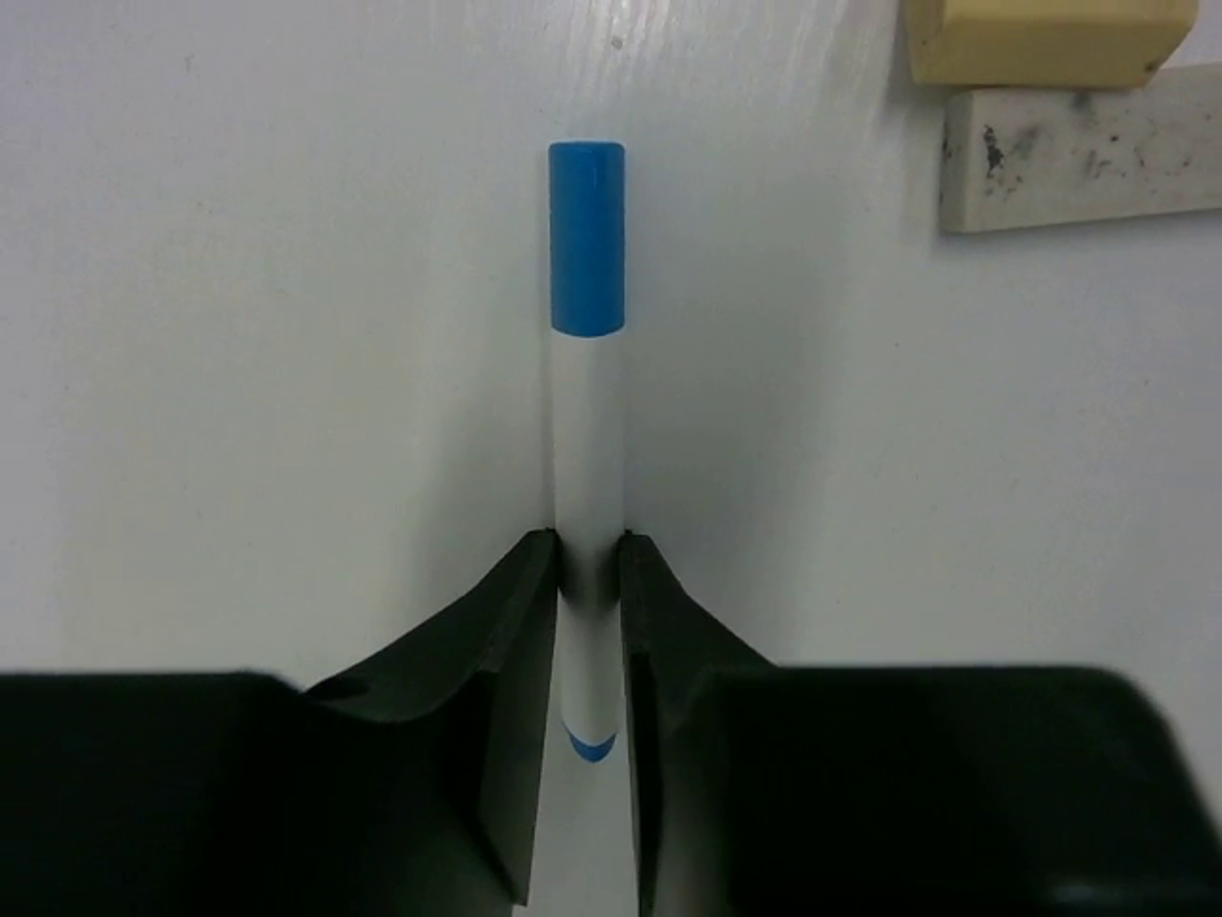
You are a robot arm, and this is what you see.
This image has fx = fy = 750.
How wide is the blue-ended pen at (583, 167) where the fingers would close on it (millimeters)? Around 12 mm
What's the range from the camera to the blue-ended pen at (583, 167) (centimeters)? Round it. Around 11 cm
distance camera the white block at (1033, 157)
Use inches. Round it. Around 4 in
